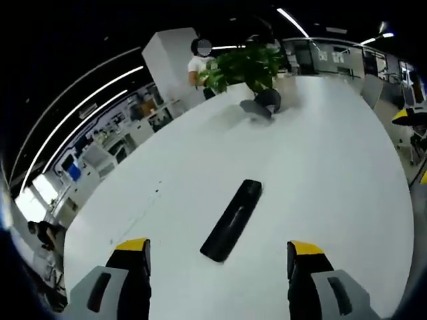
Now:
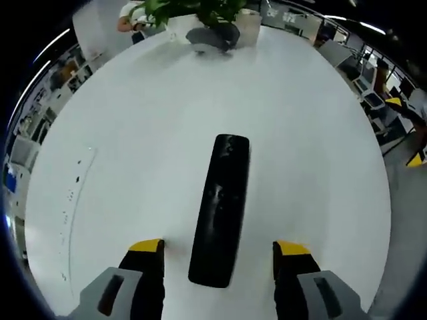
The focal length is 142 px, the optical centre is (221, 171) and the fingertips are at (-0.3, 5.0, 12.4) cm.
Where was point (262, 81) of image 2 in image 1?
[293, 140]
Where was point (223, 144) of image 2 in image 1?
[246, 184]
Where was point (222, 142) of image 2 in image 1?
[245, 183]
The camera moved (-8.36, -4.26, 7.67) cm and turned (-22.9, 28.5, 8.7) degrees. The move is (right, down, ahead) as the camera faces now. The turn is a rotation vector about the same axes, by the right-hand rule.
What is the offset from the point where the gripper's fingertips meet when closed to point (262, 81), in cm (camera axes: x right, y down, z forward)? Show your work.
Same point in image 1: (293, 140)
Lens distortion: large, but it mostly cancels out here
Corrected for the turn = (293, 140) rotated by (22.9, -28.5, -8.7) degrees = (212, 72)
Disparity in x = 212 - 262 = -50 px
Pixels from centre = 212 - 221 = -9 px
Depth = (focal length × move right - pixels from centre × move ahead) / disparity = (142 × (-8.36) - (-9) × 7.67) / (-50) = (-1187.12 - (-69.03)) / (-50) = -1118.09 / (-50) = 22.4 cm
Right of the camera ≈ 8.0 cm
Down from the camera ≈ -17.5 cm
Offset = (right, down, depth) - fingertips = (8.0, -17.5, 22.4) - (-0.3, 5.0, 12.4) = (8.3, -22.5, 10.0) cm
If I closed now, would that point be between the fingertips? no
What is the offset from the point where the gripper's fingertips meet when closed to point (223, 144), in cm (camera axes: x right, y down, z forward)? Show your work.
Same point in image 1: (246, 184)
Lens distortion: small
Corrected for the turn = (246, 184) rotated by (22.9, -28.5, -8.7) degrees = (169, 126)
Disparity in x = 169 - 223 = -54 px
Pixels from centre = 169 - 221 = -52 px
Depth = (focal length × move right - pixels from centre × move ahead) / disparity = (142 × (-8.36) - (-52) × 7.67) / (-54) = (-1187.12 - (-398.84)) / (-54) = -788.28 / (-54) = 14.6 cm
Right of the camera = (x - centre x) × depth / focal length = (223 - 221) × 14.6 / 142 = 0.2 cm
Down from the camera = (y - centre y) × depth / focal length = (144 - 171) × 14.6 / 142 = -2.8 cm
Offset = (right, down, depth) - fingertips = (0.2, -2.8, 14.6) - (-0.3, 5.0, 12.4) = (0.5, -7.8, 2.2) cm
If I closed now, would that point be between the fingertips? no
